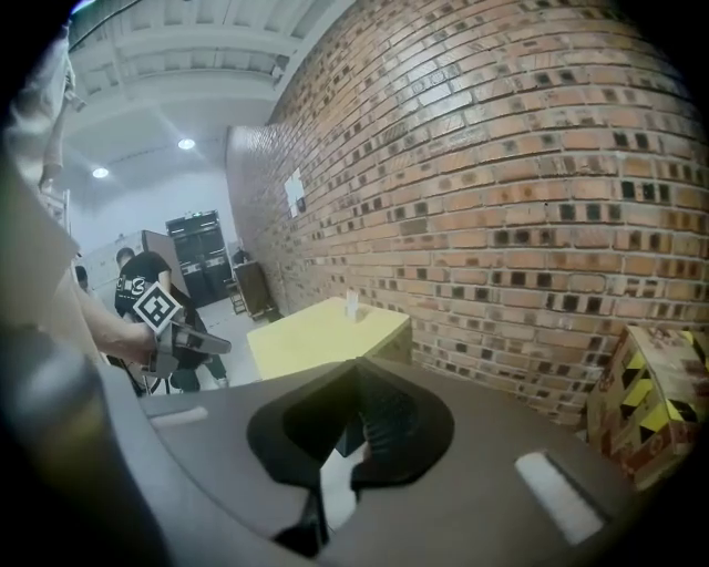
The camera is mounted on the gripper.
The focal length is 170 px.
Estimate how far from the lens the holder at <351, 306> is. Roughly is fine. About 0.77 m.
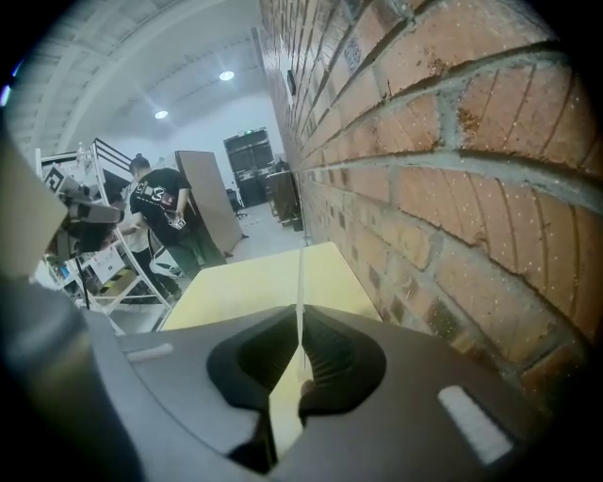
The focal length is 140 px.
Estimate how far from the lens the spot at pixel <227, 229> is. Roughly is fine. About 2.46 m.
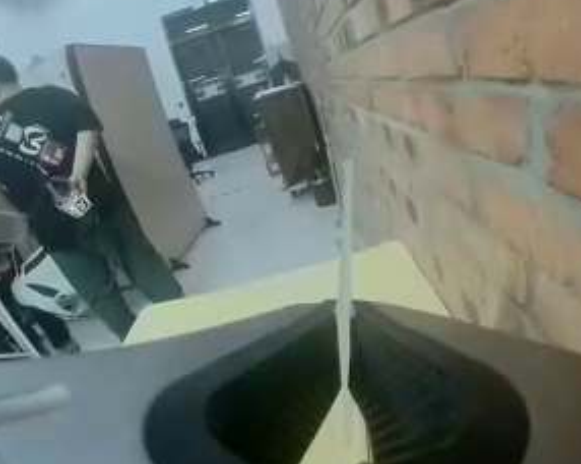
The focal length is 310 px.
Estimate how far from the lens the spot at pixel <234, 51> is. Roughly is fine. About 4.75 m.
